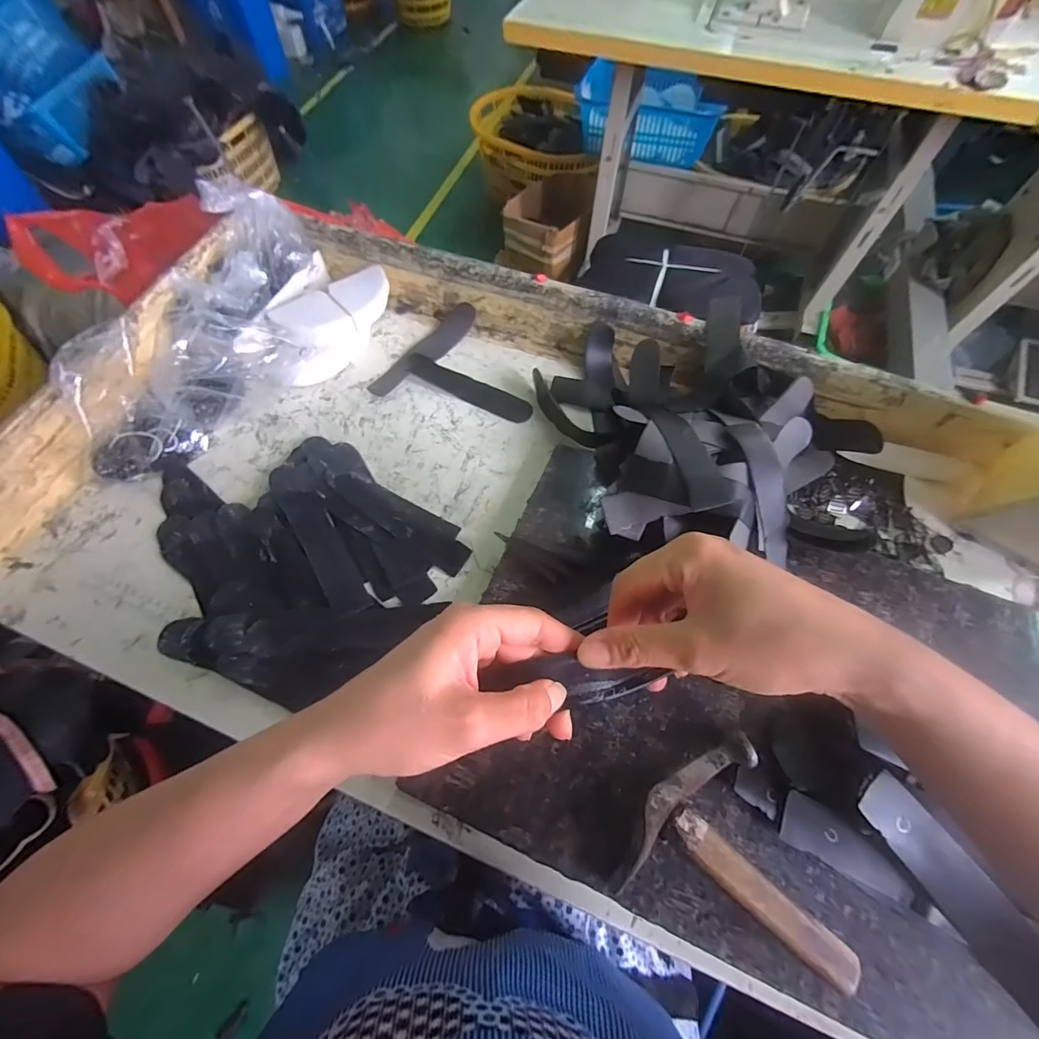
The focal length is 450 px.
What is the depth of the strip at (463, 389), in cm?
56.7
